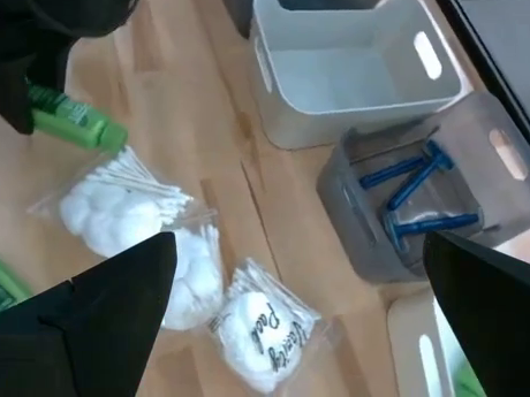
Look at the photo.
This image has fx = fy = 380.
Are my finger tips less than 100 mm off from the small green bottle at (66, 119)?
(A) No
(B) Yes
A
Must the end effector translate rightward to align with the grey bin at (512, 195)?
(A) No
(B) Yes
B
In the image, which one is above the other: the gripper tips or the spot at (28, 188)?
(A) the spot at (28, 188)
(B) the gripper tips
A
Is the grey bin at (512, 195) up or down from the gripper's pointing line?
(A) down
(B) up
A
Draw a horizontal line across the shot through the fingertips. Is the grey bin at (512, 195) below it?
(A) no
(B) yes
A
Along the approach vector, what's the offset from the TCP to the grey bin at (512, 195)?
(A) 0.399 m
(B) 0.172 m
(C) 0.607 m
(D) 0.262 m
D
